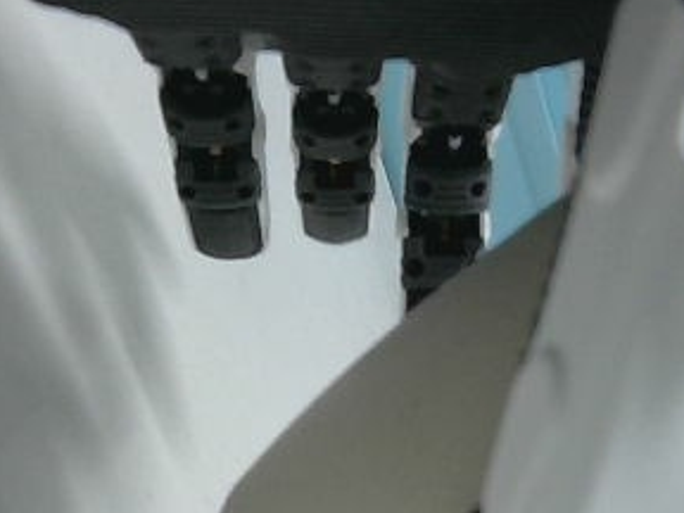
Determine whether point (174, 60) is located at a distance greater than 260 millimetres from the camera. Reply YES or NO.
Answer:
NO
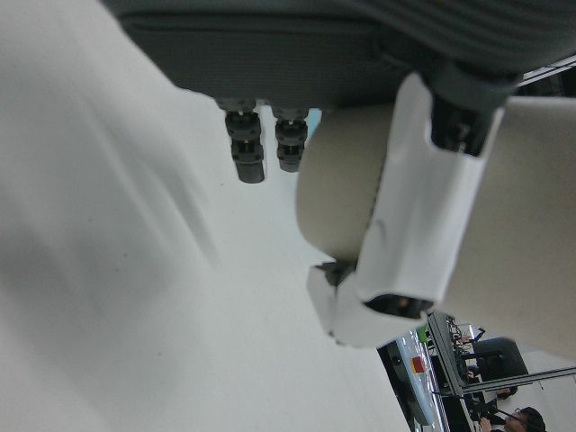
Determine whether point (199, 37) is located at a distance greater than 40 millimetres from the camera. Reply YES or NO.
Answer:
YES
